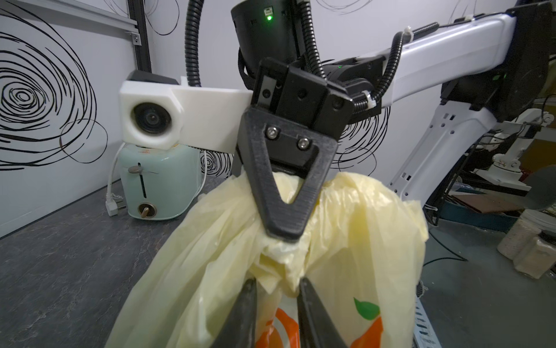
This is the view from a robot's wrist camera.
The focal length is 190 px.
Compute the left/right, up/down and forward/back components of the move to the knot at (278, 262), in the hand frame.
Right by 0.001 m / up by 0.021 m / back by 0.005 m.
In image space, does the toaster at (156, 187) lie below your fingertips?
No.
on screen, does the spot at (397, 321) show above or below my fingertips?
Below.
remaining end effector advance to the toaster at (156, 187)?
0.313 m.
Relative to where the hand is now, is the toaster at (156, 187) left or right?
Left.
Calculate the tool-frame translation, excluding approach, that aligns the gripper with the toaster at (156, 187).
Left by 0.266 m / down by 0.128 m.
